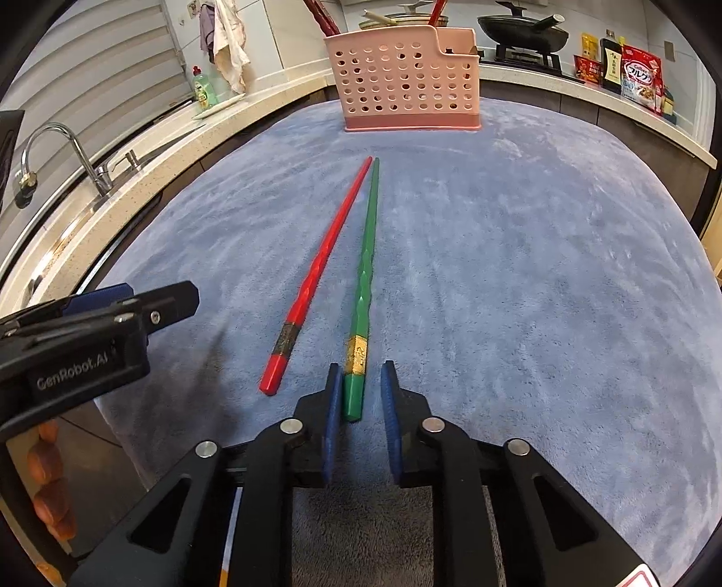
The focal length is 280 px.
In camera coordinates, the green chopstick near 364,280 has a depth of 16 centimetres.
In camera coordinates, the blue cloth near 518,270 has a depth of 15 centimetres.
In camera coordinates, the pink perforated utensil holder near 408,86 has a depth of 26 centimetres.
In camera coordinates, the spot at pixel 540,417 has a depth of 10 centimetres.
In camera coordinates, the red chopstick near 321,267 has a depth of 17 centimetres.
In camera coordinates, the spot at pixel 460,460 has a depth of 6 centimetres.
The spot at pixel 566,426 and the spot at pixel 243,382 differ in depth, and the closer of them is the spot at pixel 566,426.
